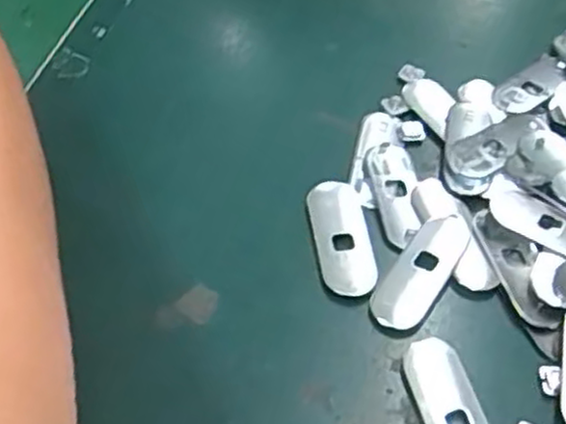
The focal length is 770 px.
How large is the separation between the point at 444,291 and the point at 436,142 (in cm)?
7.1

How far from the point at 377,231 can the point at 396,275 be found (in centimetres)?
2.1

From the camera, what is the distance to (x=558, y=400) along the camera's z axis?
0.23 metres

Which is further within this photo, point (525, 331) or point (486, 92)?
point (486, 92)

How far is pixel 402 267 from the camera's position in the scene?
0.882 feet

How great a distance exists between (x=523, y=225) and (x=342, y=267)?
0.07m

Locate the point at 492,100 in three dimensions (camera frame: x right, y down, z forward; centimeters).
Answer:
(8.9, -4.7, 32.3)

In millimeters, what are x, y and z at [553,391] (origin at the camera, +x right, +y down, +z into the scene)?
(86, 57, 240)

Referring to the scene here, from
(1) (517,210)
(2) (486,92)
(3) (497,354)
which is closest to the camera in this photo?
(3) (497,354)

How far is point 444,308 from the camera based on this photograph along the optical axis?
0.26 metres

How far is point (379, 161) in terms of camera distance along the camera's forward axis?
299 millimetres

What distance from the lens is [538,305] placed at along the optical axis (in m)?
0.26

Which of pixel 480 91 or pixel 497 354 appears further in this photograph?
pixel 480 91

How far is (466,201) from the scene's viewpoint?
28.8 centimetres

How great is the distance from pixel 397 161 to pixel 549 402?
109 millimetres

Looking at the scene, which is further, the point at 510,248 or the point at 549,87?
the point at 549,87

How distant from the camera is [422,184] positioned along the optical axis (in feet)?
0.96

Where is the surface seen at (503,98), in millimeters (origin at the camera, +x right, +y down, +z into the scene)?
(93, -48, 320)

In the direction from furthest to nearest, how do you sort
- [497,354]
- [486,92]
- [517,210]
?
[486,92] → [517,210] → [497,354]

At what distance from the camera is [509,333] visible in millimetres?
256

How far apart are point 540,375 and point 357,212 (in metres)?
0.09

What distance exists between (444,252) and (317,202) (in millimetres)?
51

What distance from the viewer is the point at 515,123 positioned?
310mm
